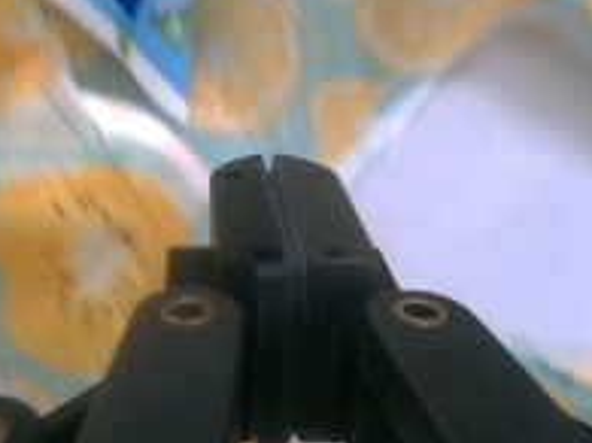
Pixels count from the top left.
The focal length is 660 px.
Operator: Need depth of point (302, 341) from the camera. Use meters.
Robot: 0.090 meters
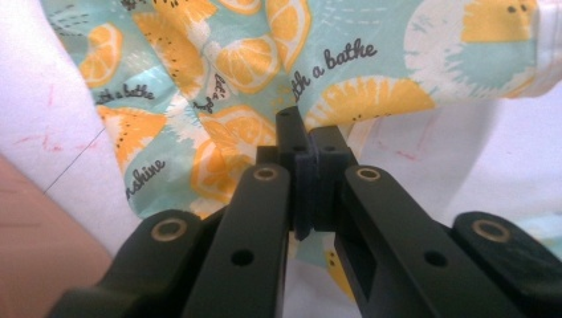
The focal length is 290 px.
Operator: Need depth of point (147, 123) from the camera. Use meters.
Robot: 0.115 meters
